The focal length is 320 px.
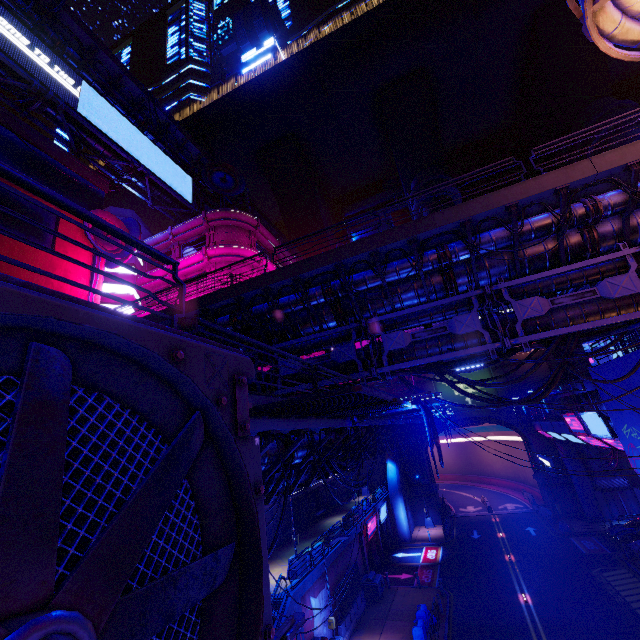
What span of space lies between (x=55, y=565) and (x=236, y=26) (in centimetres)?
10669

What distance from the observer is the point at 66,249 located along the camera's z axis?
79.8 ft

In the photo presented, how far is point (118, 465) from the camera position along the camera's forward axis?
255 cm

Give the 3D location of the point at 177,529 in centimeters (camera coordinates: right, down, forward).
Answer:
(-129, 190, 290)

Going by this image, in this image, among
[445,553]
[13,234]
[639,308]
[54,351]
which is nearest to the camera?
[54,351]

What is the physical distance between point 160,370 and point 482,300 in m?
12.7

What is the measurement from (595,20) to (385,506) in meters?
39.9

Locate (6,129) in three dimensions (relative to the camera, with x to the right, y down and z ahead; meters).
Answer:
(-22.55, -13.70, 23.02)

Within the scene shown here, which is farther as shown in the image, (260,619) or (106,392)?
(260,619)

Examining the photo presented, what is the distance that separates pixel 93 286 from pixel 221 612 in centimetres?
2850

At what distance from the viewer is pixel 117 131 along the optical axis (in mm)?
29828

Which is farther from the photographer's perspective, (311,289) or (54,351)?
(311,289)

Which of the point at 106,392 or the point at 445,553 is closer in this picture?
the point at 106,392

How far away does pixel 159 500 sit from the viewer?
2.45 metres

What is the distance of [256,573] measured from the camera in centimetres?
310

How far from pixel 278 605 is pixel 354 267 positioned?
17858 millimetres

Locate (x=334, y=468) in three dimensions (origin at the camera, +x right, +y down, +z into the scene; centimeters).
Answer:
(63, 641, 1380)

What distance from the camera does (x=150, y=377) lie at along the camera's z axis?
2834 mm

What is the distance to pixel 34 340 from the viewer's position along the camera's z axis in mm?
2111

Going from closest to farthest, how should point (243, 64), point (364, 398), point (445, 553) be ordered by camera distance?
1. point (364, 398)
2. point (445, 553)
3. point (243, 64)

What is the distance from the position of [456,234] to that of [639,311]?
626 cm

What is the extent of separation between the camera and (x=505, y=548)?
3058 cm

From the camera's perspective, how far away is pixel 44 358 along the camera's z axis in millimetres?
2094
